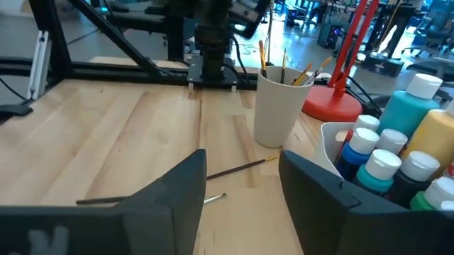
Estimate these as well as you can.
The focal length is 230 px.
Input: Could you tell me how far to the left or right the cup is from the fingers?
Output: 0.070 m right
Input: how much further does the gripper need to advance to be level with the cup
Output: 0.237 m
